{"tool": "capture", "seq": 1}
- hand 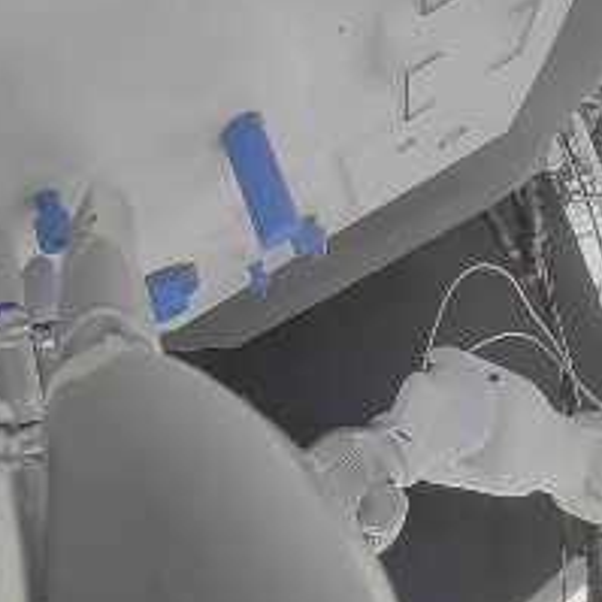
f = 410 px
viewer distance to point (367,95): 20.2 centimetres
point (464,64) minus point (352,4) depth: 4.2 centimetres
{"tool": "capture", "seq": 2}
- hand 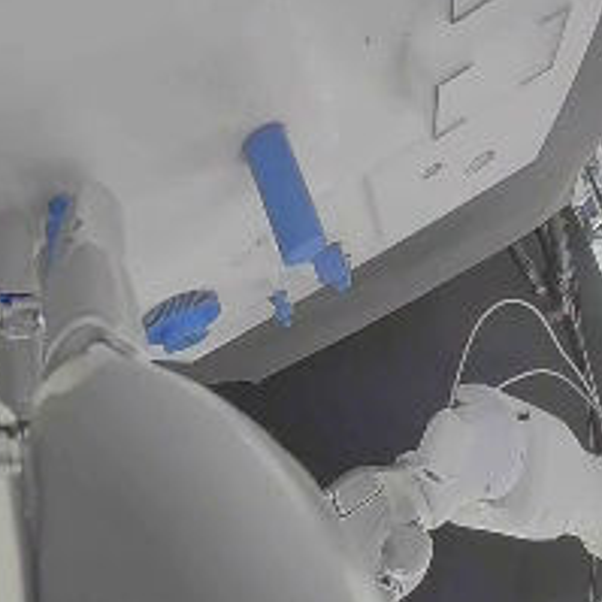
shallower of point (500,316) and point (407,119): Point (407,119)
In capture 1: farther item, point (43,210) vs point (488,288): Point (488,288)
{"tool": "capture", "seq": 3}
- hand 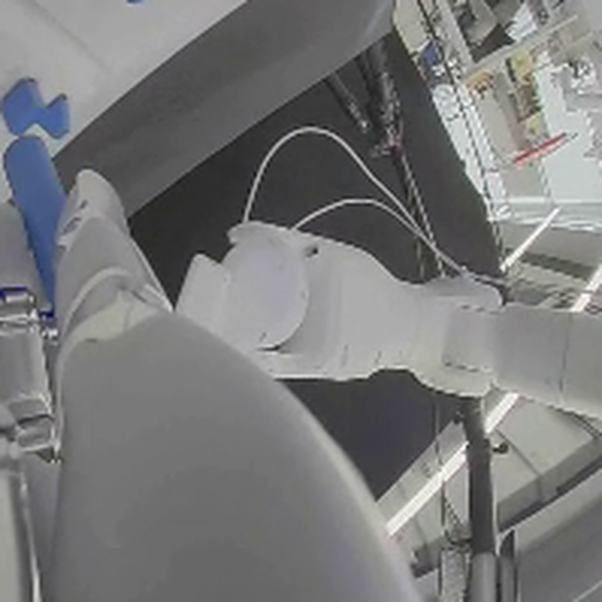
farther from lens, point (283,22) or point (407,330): Point (407,330)
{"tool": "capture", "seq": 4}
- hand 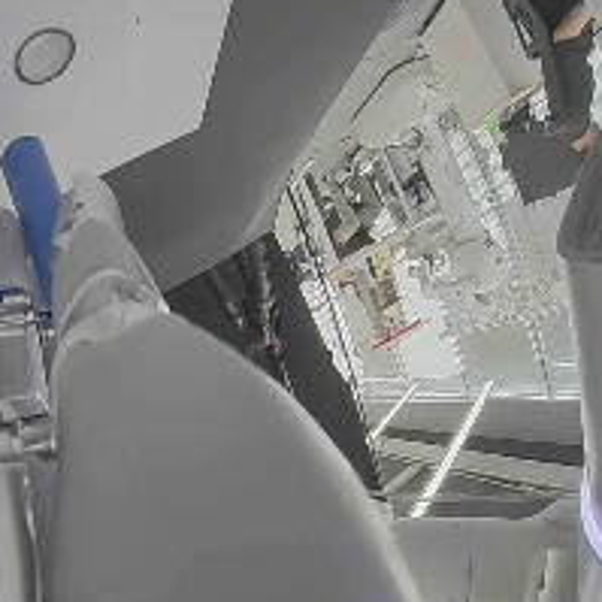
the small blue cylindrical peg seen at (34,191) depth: 10.7 centimetres
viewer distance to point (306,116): 34.5 centimetres
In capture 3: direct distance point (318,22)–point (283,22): 8.1 centimetres
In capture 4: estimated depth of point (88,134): 17.2 centimetres
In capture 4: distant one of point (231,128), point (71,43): Point (231,128)
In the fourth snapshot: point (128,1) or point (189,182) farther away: Point (189,182)
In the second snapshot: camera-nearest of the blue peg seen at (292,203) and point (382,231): The blue peg seen at (292,203)
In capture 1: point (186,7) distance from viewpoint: 9.8 centimetres
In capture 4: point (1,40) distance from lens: 9.5 centimetres
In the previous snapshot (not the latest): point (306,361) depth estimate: 36.3 centimetres
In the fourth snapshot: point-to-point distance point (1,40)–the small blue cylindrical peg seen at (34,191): 4.2 centimetres
